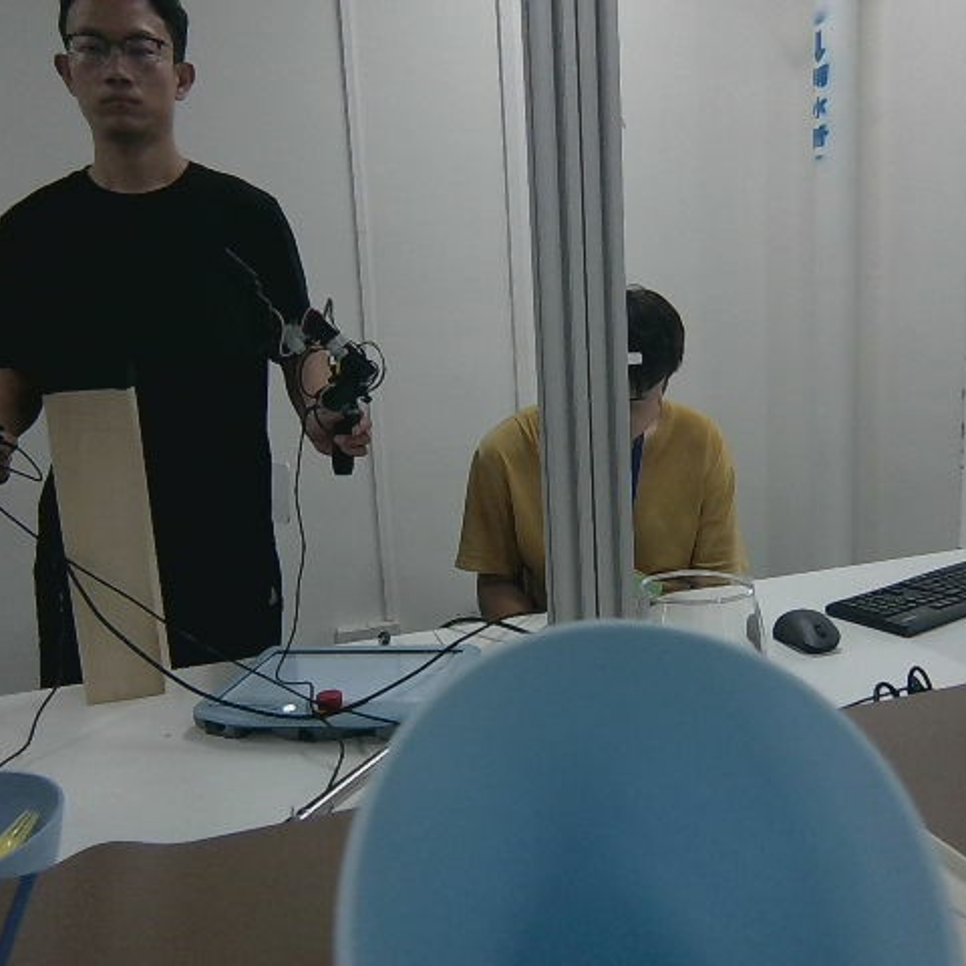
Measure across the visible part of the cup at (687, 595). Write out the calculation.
True size ≈ 6.6 cm
Edge pixels: (640, 582), (762, 617)
Apparent size = √((762 − 640)² + (617 − 582)²) = 127 px
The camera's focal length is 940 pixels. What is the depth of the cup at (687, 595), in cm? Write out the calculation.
Depth = focal length × true size ÷ apparent size = 940 × 6.6 ÷ 127 = 48.9 cm
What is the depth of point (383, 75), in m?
2.30
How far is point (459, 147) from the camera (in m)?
2.37
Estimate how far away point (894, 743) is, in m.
0.72
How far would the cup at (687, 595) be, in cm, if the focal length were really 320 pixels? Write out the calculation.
Depth = focal length × true size ÷ apparent size = 320 × 6.6 ÷ 127 = 16.6 cm
